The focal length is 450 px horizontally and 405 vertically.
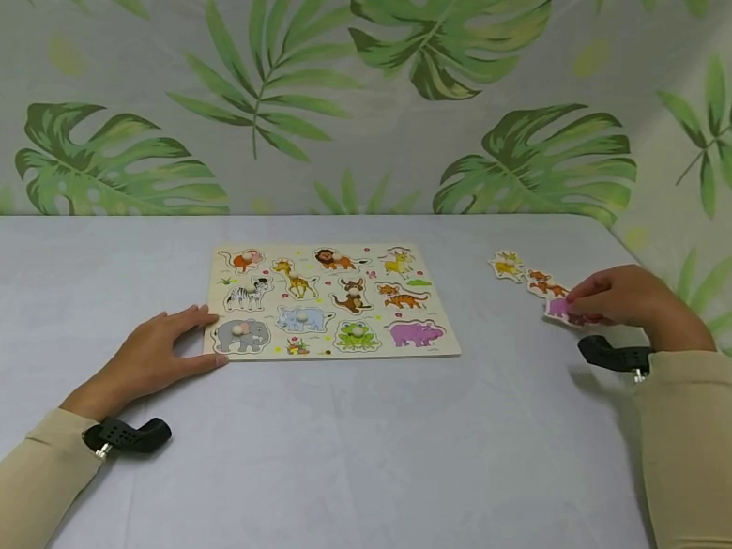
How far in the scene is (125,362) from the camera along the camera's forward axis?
15.87 inches

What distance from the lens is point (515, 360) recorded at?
55.4 cm

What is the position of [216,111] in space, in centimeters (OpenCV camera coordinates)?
(-19.2, -23.3, 57.1)

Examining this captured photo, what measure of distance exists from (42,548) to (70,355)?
0.734ft

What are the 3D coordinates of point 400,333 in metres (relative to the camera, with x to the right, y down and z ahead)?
(0.039, 0.079, 0.556)

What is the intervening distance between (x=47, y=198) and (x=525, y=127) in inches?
27.48

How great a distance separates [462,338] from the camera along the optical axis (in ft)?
1.857

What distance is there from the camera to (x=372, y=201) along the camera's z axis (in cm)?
73.9

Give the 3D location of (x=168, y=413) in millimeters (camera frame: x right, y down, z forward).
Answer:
(-196, 155, 422)

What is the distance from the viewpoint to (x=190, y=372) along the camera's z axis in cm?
44.5

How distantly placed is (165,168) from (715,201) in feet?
2.308

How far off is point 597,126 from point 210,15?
52.9 cm

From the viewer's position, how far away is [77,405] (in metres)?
0.358

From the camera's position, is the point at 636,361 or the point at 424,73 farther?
the point at 424,73

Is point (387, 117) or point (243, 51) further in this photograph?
point (387, 117)

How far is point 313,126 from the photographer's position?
60.9 cm

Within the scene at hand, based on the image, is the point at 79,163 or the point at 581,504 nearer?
the point at 581,504

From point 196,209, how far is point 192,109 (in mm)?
182

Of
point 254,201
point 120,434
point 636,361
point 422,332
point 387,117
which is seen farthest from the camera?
point 254,201

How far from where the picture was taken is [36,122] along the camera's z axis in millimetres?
545

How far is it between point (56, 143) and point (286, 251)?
0.354 metres

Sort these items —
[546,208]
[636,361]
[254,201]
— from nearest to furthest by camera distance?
[636,361] < [254,201] < [546,208]

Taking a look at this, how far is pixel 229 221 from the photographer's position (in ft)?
2.300
